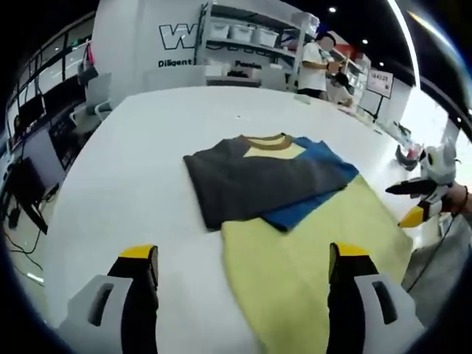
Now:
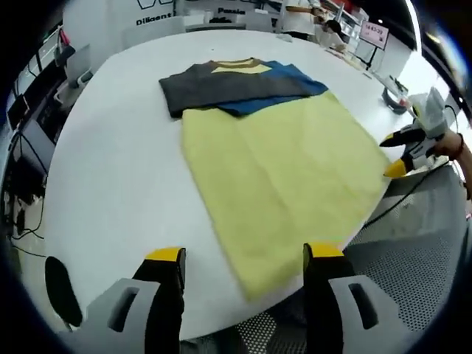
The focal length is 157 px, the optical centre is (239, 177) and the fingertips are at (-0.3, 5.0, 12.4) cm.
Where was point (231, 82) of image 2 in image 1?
[269, 178]
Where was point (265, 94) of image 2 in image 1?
[307, 193]
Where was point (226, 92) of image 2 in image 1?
[267, 195]
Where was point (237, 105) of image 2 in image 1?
[281, 214]
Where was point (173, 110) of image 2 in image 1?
[210, 221]
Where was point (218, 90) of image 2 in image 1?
[258, 191]
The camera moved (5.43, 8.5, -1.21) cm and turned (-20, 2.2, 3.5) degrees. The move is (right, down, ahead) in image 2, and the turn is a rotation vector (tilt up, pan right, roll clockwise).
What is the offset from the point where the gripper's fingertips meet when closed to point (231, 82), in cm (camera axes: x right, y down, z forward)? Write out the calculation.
Match in image 1: (269, 178)
Lens distortion: too large to triangulate
Depth by eye ≈ 25.5 cm
Right of the camera ≈ -1.6 cm
Down from the camera ≈ -17.6 cm
From the fingertips = (right, down, depth) - fingertips = (-1.6, -17.6, 25.5) - (-0.3, 5.0, 12.4) = (-1.3, -22.6, 13.1) cm
Between the fingers? no
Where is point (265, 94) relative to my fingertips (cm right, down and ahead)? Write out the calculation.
Match in image 1: (307, 193)
Lens distortion: too large to triangulate
Depth by eye ≈ 24.8 cm
Right of the camera ≈ 4.7 cm
Down from the camera ≈ -14.8 cm
From the fingertips = (right, down, depth) - fingertips = (4.7, -14.8, 24.8) - (-0.3, 5.0, 12.4) = (5.0, -19.8, 12.4) cm
Between the fingers? no
